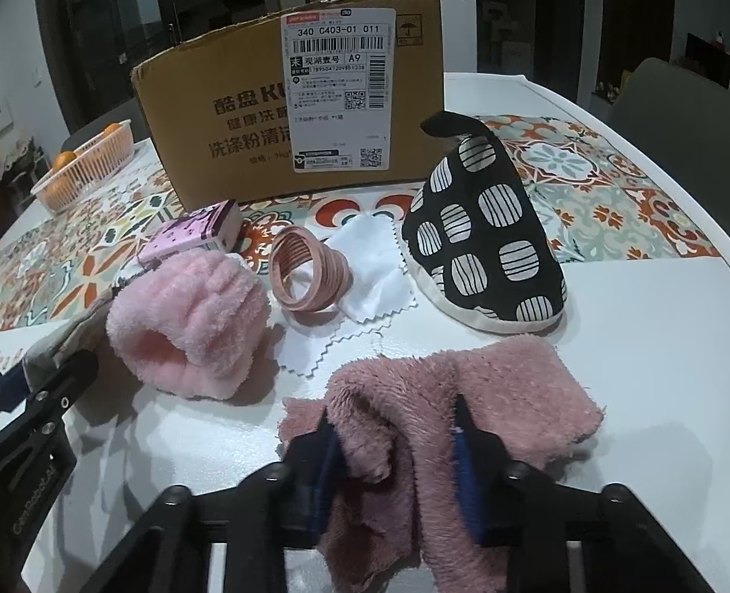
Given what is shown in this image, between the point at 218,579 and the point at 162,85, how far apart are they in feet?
0.977

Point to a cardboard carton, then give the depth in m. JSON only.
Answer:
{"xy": [254, 111], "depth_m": 0.217}

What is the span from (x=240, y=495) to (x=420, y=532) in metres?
0.064

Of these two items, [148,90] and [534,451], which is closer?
[534,451]

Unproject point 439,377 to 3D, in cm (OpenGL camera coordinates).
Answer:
(2.4, -2.6, -10.9)

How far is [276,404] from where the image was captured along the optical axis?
0.149 meters

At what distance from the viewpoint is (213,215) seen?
8.55 inches

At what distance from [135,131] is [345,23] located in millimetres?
791

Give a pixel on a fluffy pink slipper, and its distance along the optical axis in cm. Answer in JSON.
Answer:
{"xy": [191, 325], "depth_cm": 11.9}

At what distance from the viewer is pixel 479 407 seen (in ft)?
0.358

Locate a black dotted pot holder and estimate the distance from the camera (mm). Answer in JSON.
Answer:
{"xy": [484, 246], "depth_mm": 139}

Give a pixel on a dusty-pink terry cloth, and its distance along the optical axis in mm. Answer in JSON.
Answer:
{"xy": [445, 410], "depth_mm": 103}

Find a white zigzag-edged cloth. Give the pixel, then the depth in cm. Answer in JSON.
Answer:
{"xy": [373, 285], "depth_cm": 18.6}

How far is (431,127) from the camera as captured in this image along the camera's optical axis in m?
0.114

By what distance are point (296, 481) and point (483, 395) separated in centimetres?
6.9

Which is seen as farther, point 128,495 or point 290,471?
point 128,495

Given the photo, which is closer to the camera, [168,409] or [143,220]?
[168,409]

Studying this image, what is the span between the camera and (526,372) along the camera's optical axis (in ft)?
0.379

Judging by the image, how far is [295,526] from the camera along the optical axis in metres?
0.062

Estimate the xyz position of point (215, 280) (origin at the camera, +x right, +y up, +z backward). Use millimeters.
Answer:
(-63, 7, -137)

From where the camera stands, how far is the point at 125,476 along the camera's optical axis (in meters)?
0.128

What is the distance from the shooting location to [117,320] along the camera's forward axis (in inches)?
4.98
